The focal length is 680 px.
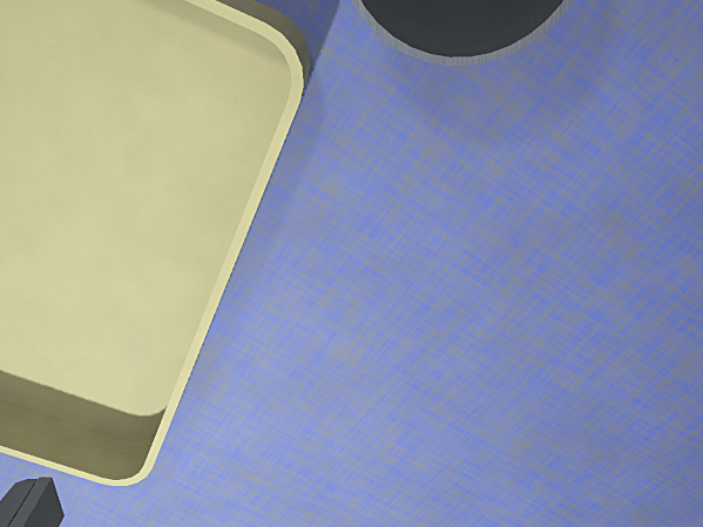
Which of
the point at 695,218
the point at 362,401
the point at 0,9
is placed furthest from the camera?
the point at 362,401

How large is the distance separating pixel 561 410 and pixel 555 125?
0.629 ft

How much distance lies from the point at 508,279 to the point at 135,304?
222 millimetres

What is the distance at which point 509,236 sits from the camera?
15.17 inches

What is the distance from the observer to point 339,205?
37.9 centimetres

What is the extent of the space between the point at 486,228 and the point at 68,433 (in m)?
0.298

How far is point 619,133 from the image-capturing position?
1.167 ft

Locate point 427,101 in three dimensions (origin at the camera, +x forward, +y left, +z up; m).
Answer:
(0.351, -0.039, 0.083)

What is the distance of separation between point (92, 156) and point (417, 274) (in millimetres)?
190

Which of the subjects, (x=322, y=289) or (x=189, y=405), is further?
(x=189, y=405)

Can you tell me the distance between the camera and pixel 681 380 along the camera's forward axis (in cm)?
42.9

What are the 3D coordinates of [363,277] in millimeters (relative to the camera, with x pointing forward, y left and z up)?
(400, -7, -8)

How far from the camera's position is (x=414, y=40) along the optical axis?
0.839 feet

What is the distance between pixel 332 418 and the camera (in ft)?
1.480

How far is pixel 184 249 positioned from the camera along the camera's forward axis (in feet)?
1.283

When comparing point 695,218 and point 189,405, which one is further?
point 189,405

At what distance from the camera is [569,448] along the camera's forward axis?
45.8cm

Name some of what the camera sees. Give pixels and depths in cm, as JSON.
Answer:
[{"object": "tray", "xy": [115, 205], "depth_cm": 37.9}]
